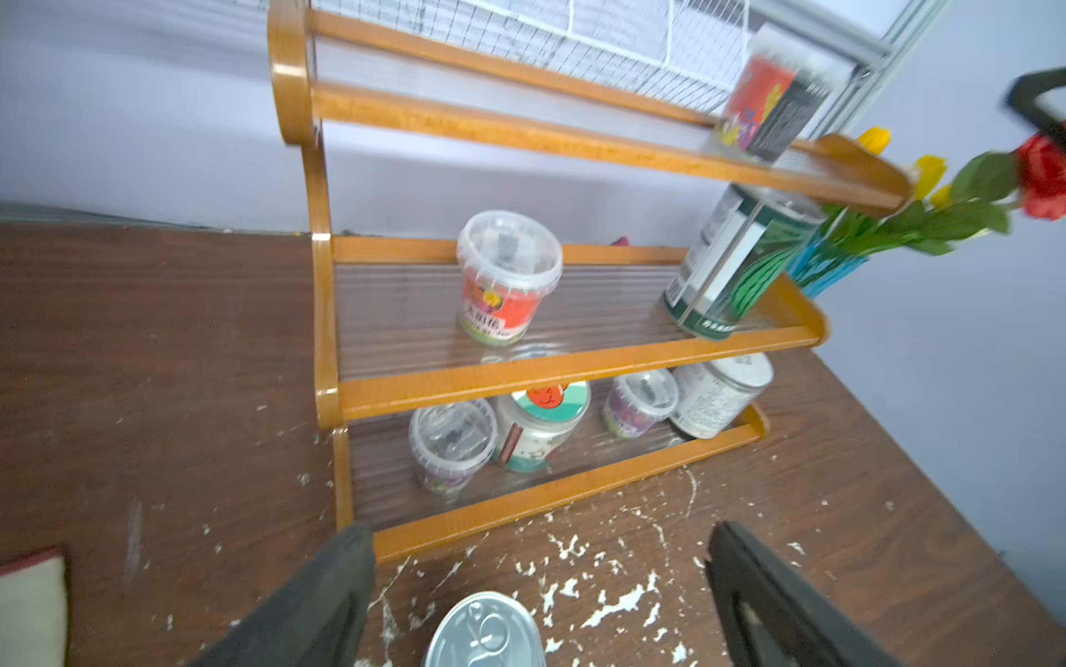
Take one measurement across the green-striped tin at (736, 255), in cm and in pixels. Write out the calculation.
Physical span ≈ 6.8 cm
Edges: (702, 229), (771, 283)
Span in pixels = sqrt((771 - 702)^2 + (283 - 229)^2) = 88 px
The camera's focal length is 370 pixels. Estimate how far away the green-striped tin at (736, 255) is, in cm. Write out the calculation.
Distance = focal length * physical span / span in pixels = 370 * 6.8 / 88 = 28.6 cm
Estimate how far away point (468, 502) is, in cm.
33.7
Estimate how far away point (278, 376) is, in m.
0.37
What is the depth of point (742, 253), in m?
0.29
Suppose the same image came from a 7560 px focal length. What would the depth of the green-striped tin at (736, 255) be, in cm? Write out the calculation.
Distance = focal length * physical span / span in pixels = 7560 * 6.8 / 88 = 584.2 cm
